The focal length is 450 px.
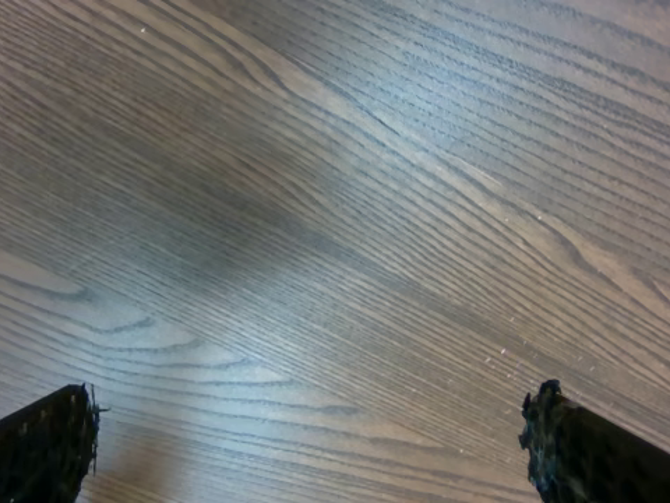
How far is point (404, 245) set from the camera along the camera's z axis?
0.26 meters

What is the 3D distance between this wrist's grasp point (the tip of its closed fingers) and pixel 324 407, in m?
0.21

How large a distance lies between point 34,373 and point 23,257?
0.244ft

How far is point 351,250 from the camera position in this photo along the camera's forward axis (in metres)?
0.26

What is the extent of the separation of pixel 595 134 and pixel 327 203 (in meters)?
0.15

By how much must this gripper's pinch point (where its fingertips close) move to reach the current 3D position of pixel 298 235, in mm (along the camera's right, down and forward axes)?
(-16, -43, 158)

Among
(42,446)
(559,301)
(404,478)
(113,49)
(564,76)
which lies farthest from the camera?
(404,478)

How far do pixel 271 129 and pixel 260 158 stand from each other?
0.053 ft

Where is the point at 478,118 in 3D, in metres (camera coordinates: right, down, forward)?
(0.075, -0.071, 0.242)

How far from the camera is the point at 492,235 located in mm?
265

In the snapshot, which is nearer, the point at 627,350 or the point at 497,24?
the point at 497,24

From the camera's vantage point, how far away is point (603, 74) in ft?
0.80

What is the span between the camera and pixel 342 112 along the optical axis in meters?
0.23

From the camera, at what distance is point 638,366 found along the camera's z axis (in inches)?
12.09

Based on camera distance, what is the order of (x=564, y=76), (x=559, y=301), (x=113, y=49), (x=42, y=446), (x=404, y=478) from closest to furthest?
(x=42, y=446), (x=113, y=49), (x=564, y=76), (x=559, y=301), (x=404, y=478)

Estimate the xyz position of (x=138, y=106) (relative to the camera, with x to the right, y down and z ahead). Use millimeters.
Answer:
(-98, -72, 223)

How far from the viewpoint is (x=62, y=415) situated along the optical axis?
82 millimetres

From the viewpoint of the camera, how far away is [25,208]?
0.23m

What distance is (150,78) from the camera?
219 mm

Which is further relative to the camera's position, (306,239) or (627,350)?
(627,350)

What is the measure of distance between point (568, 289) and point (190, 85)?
24.7 cm

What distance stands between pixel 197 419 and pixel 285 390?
0.197 ft

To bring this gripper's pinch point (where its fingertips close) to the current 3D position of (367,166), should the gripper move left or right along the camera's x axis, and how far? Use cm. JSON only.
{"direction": "right", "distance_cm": 2.2}

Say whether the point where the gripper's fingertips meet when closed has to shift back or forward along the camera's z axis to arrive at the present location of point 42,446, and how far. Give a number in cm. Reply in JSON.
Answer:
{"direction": "back", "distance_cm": 1.8}

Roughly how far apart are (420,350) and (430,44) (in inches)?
6.89

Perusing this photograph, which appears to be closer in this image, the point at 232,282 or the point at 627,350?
the point at 232,282

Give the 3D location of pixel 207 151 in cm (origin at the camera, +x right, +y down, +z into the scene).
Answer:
(-6.6, -5.2, 23.3)
